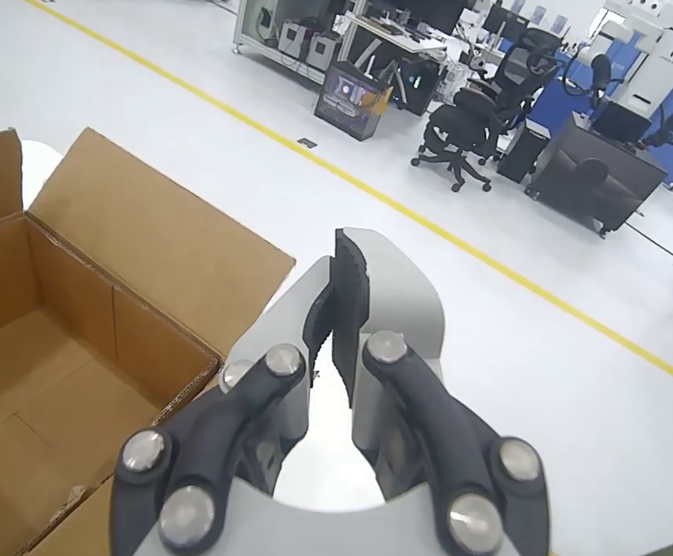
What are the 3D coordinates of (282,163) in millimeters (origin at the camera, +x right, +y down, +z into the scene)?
(-342, -668, 2231)

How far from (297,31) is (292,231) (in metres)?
2.35

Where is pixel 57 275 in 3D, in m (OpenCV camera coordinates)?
(-0.327, -0.002, 0.436)

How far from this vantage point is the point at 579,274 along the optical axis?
2.49m

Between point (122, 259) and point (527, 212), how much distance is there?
10.196ft

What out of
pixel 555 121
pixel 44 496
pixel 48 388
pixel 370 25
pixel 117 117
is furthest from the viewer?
pixel 555 121

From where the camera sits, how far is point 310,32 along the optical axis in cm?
313.5

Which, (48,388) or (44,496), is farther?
(48,388)

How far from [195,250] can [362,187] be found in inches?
81.04

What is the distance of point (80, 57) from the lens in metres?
2.39

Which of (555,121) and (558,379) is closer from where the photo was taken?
(558,379)

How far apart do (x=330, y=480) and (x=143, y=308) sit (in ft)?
1.00

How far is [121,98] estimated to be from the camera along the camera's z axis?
2.18 meters

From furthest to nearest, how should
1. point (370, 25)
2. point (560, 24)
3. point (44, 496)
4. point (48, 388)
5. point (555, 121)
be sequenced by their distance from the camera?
point (560, 24) > point (555, 121) > point (370, 25) > point (48, 388) > point (44, 496)

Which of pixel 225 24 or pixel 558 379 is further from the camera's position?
pixel 225 24

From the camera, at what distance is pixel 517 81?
2.65m

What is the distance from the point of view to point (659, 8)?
454.1 centimetres

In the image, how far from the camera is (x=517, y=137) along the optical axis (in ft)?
10.60

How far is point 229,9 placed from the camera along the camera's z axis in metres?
4.59

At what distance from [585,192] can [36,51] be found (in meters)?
4.12

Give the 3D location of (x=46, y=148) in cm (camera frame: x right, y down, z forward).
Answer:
(-60.5, -26.6, 75.9)

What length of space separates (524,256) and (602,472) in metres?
1.34

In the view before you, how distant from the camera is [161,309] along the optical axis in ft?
1.25
